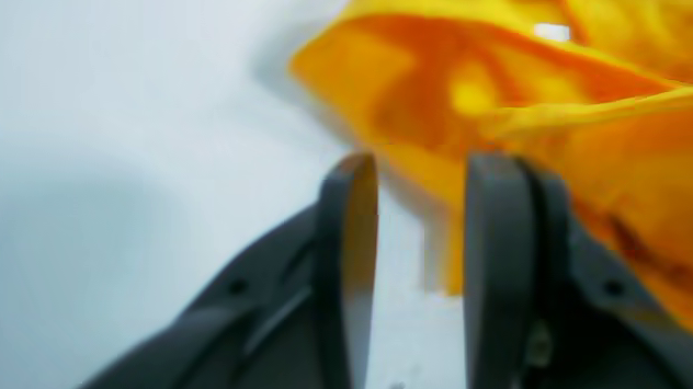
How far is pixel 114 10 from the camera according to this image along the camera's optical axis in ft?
0.769

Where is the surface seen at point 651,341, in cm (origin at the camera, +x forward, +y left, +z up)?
(6.9, -3.8, -1.8)

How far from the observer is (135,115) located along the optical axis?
0.748 feet

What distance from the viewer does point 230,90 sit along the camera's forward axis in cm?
22.9

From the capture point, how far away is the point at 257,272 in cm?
9.2

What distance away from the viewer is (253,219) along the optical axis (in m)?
0.221

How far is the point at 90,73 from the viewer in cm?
23.1

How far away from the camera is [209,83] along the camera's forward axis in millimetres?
230

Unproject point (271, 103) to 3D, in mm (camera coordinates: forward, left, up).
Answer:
(228, 26, 33)

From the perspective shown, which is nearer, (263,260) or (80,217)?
(263,260)

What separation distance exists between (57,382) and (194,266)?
5.8 centimetres

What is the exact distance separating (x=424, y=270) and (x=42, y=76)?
5.98 inches

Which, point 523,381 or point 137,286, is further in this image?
point 137,286

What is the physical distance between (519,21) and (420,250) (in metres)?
0.088

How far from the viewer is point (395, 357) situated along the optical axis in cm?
21.3

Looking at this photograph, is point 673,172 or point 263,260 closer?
point 263,260

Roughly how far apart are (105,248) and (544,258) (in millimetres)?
174

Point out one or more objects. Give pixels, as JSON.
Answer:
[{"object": "t-shirt", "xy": [667, 102]}]
